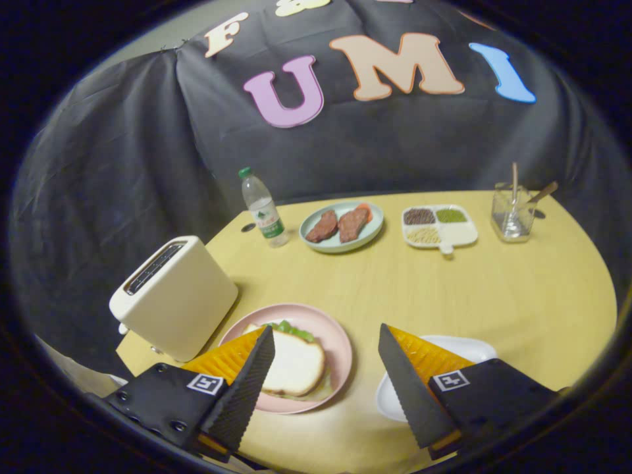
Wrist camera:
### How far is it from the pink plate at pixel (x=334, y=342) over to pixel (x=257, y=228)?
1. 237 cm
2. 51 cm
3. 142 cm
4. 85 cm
2.

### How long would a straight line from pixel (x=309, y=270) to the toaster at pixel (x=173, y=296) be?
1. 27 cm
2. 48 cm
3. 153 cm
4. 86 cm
1.

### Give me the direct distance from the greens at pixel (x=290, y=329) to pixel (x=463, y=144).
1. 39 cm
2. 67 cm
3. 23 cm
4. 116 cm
2.

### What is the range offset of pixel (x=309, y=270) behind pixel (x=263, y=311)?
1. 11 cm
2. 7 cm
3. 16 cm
1.

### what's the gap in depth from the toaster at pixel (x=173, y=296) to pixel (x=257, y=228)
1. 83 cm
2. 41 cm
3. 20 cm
2.

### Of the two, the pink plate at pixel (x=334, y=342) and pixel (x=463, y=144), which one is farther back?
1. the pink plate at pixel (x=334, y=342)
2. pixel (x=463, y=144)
2.

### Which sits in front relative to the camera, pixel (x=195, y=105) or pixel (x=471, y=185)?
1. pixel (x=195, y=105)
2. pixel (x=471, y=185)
2.

